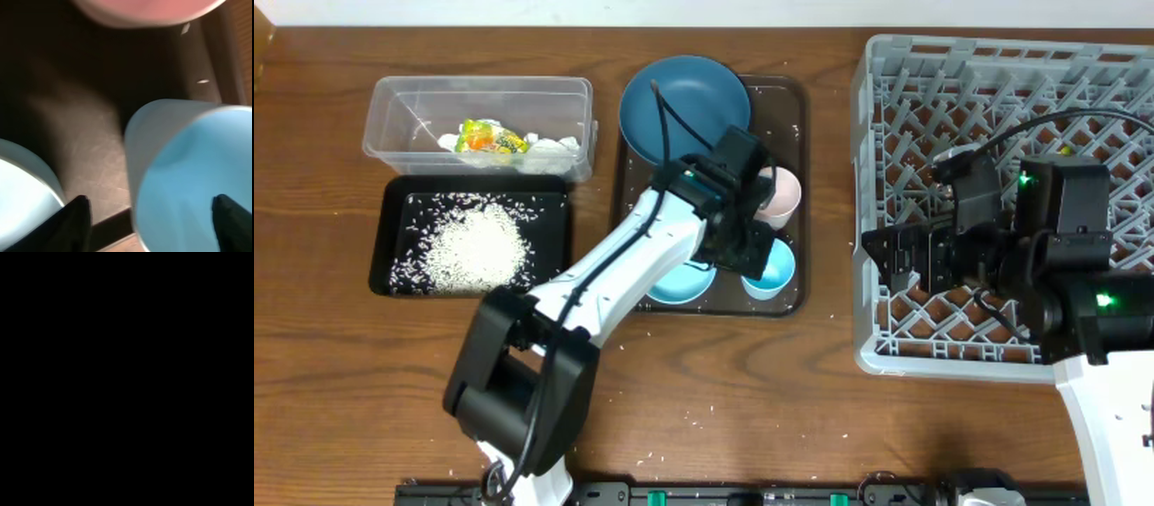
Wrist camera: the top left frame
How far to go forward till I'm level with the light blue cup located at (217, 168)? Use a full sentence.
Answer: The light blue cup located at (217, 168) lies ahead of the gripper tips, along the gripper axis, by 3.9cm.
